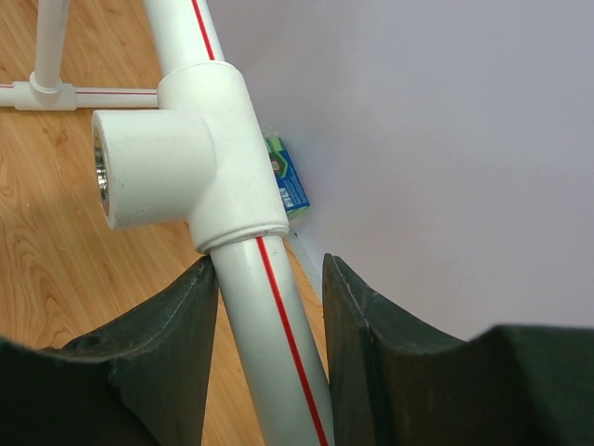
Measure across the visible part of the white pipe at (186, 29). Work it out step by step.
Actual size ≈ 2.2 cm
Edge pixels: (154, 38), (212, 23)
Apparent size = √((212 − 154)² + (38 − 23)²) = 60 px
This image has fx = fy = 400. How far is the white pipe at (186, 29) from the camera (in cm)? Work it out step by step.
Depth = focal length × actual size / apparent size = 400 × 2.2 / 60 = 14.7 cm
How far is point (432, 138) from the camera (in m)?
0.441
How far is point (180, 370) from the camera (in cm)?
9.1
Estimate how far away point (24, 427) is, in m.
0.041
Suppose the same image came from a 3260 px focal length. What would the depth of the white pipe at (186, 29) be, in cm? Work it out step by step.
Depth = focal length × actual size / apparent size = 3260 × 2.2 / 60 = 119.5 cm
